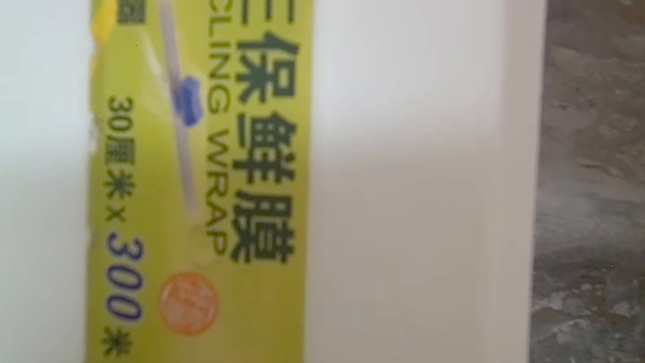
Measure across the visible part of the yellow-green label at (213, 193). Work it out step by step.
Actual size: about 2.8 cm
Edges: (90, 191), (306, 195)
Size in pixels = sqrt((306 - 90)^2 + (195 - 191)^2) = 216 px
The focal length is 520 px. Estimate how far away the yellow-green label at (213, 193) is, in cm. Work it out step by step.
Depth = focal length * actual size / size in pixels = 520 * 2.8 / 216 = 6.7 cm
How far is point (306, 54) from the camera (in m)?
0.066
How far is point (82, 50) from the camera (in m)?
0.069
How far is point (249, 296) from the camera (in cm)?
6.7
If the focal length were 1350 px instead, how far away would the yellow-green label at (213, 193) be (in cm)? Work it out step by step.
Depth = focal length * actual size / size in pixels = 1350 * 2.8 / 216 = 17.5 cm
